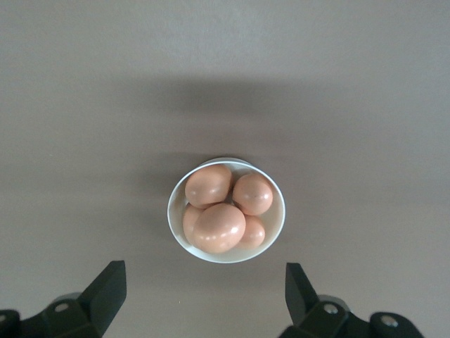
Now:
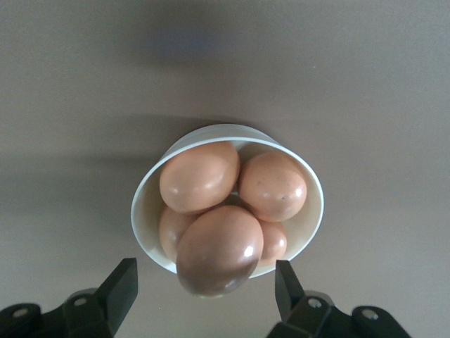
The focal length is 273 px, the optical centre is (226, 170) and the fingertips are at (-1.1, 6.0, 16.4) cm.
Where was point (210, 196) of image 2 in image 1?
[213, 196]
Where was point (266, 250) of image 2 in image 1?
[249, 235]
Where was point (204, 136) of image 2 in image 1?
[211, 162]
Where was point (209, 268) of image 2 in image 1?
[211, 236]
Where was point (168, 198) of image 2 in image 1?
[189, 197]
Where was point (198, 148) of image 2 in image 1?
[207, 168]
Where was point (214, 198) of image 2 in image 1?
[216, 197]
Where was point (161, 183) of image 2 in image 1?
[186, 189]
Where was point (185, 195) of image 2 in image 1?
[199, 195]
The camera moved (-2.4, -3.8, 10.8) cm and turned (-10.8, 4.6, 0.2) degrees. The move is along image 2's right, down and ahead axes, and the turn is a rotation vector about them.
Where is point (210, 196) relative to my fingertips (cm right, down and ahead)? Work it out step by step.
Match in image 1: (213, 196)
Lens distortion: small
With the camera's turn undone = (213, 196) rotated by (10.8, -4.6, -0.2) degrees = (191, 144)
Parallax in y = 144 - 196 = -52 px
Pixels from centre = 144 - 170 = -26 px
Depth = (focal length * move down - pixels from centre * move ahead) / parallax = (273 * (-3.8) - (-26) * 10.8) / (-52) = (-1037.4 - (-280.8)) / (-52) = -756.6 / (-52) = 14.6 cm
Right of the camera = (x - centre x) * depth / focal length = (210 - 226) * 14.6 / 273 = -0.9 cm
Down from the camera = (y - centre y) * depth / focal length = (196 - 170) * 14.6 / 273 = 1.4 cm
From the fingertips = (right, down, depth) - fingertips = (-0.9, 1.4, 14.6) - (-1.1, 6.0, 16.4) = (0.2, -4.6, -1.8) cm
Would closing now pinch that exact spot? no
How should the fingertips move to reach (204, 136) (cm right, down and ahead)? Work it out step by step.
Match in image 1: (211, 162)
Lens distortion: small
With the camera's turn undone = (211, 162) rotated by (10.8, -4.6, -0.2) degrees = (188, 109)
Parallax in y = 109 - 136 = -27 px
Pixels from centre = 109 - 170 = -61 px
Depth = (focal length * move down - pixels from centre * move ahead) / parallax = (273 * (-3.8) - (-61) * 10.8) / (-27) = (-1037.4 - (-658.8)) / (-27) = -378.6 / (-27) = 14.0 cm
Right of the camera = (x - centre x) * depth / focal length = (204 - 226) * 14.0 / 273 = -1.1 cm
Down from the camera = (y - centre y) * depth / focal length = (136 - 170) * 14.0 / 273 = -1.7 cm
From the fingertips = (right, down, depth) - fingertips = (-1.1, -1.7, 14.0) - (-1.1, 6.0, 16.4) = (0.0, -7.7, -2.4) cm
Would closing now pinch that exact spot? no
